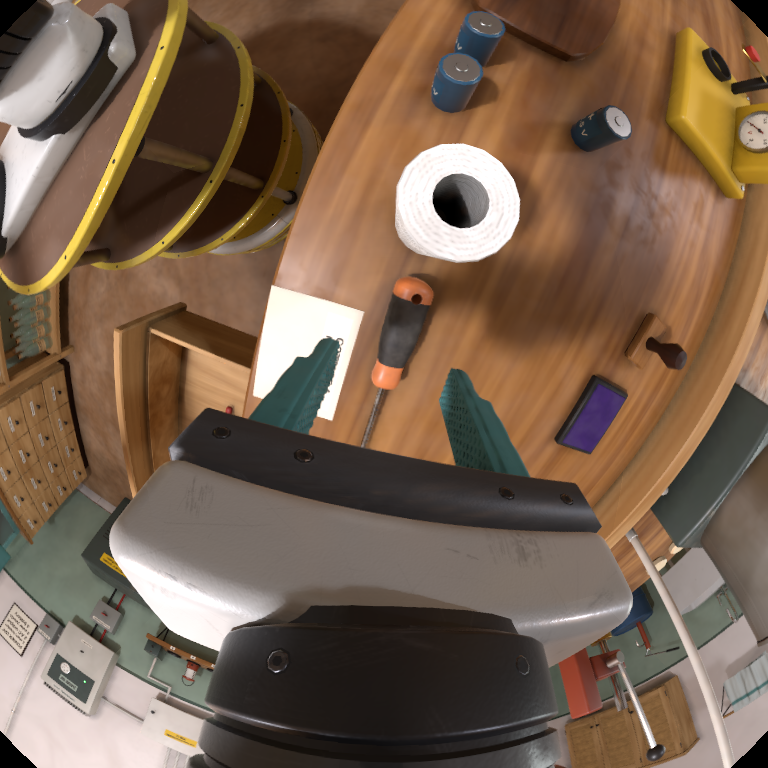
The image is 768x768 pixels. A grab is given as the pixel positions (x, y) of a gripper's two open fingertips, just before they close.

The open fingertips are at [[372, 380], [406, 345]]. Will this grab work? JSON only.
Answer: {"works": false, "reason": "finger_hits_object"}

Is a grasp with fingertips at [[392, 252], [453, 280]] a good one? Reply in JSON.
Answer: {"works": false, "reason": "slips"}

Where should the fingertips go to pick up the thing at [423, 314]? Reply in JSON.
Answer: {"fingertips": [[369, 323], [428, 340]]}

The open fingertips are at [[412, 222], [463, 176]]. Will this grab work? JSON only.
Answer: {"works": false, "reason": "too_narrow"}

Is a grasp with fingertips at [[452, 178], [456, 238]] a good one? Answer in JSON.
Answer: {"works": false, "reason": "too_narrow"}

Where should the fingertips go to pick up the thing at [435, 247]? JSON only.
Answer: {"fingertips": [[403, 153], [492, 266]]}

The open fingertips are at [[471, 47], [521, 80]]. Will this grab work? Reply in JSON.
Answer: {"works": false, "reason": "misses"}

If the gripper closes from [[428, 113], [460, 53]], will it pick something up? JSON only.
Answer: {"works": true}

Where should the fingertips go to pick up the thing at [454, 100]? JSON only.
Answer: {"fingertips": [[421, 74], [486, 97]]}

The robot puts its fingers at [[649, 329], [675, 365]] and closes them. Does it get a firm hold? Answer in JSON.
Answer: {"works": true}

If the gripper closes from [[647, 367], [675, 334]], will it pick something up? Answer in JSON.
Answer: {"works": true}

